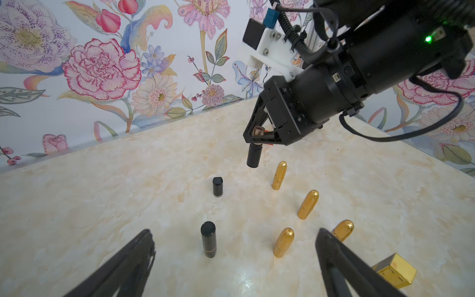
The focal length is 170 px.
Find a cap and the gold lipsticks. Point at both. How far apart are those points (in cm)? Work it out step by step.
Cap: pixel (218, 186), depth ≈ 33.0 cm
Gold lipsticks: pixel (278, 175), depth ≈ 33.9 cm
Gap across the image ≈ 12.4 cm
Depth gap = 33.9 - 33.0 = 0.9 cm
Total distance = √(gap across the image² + depth gap²) = √(12.4² + 0.9²) = 12.4 cm
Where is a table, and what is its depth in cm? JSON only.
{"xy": [102, 193], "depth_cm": 34.1}
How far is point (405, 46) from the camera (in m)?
0.109
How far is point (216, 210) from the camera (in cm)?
32.9
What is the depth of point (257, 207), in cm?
33.8
